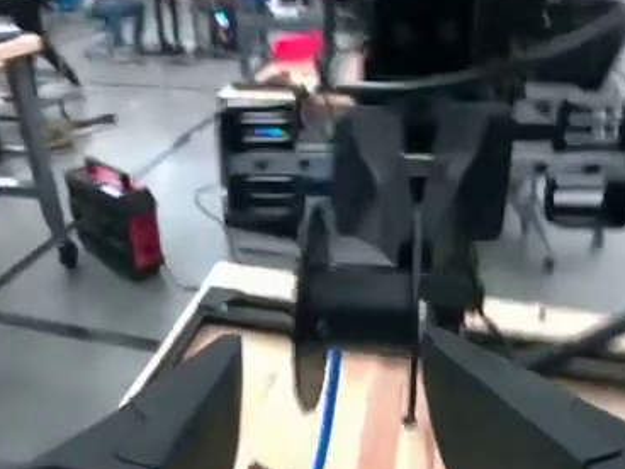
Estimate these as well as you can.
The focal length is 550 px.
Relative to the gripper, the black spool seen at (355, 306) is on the right.
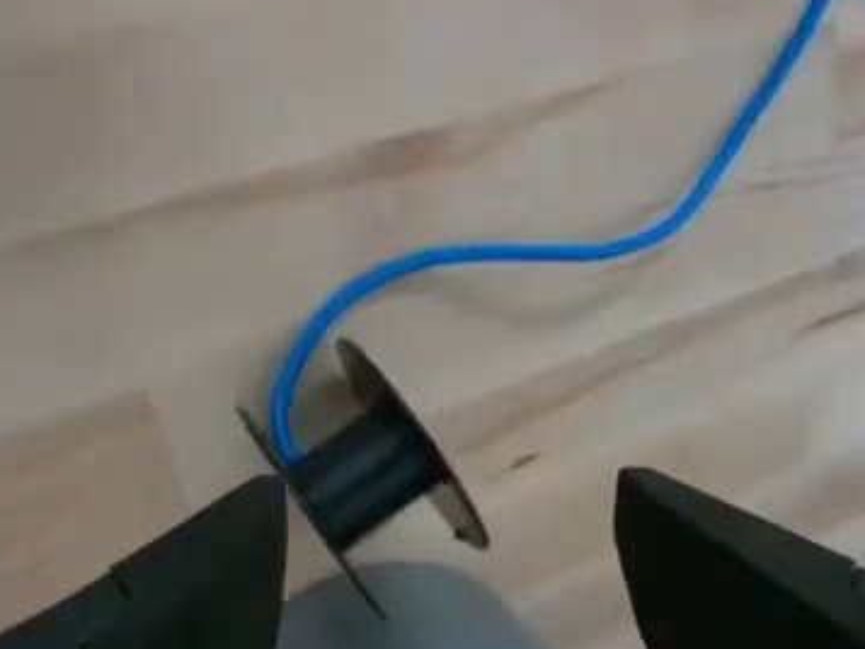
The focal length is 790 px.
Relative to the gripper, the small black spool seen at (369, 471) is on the left.
